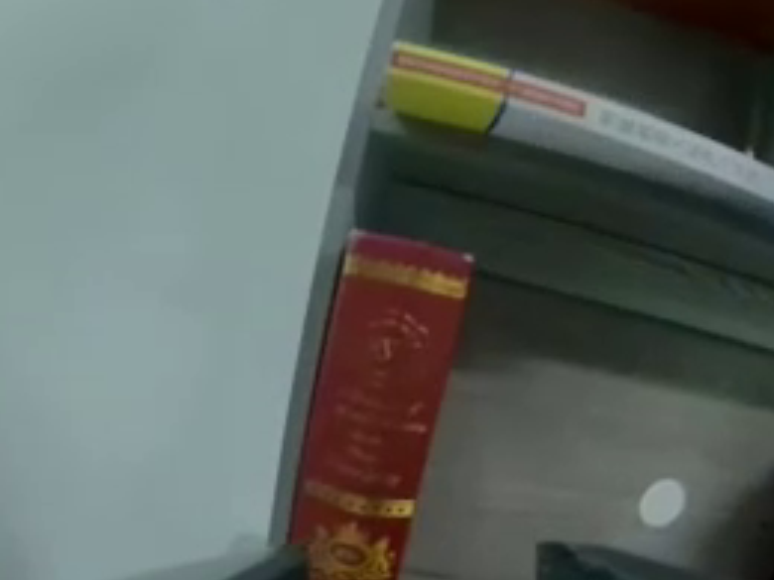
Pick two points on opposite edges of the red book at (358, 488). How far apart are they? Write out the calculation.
True span ≈ 4.9 cm
Edge pixels: (302, 475), (415, 502)
Apparent span = √((415 - 302)² + (502 - 475)²) = 116 px
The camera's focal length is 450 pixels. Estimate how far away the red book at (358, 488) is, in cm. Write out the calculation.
Distance = focal length · true span / apparent span = 450 · 4.9 / 116 = 19.0 cm
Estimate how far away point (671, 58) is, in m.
0.33
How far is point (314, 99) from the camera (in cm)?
21.0
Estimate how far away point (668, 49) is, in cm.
32.7
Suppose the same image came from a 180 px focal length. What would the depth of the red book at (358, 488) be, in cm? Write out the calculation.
Distance = focal length · true span / apparent span = 180 · 4.9 / 116 = 7.6 cm
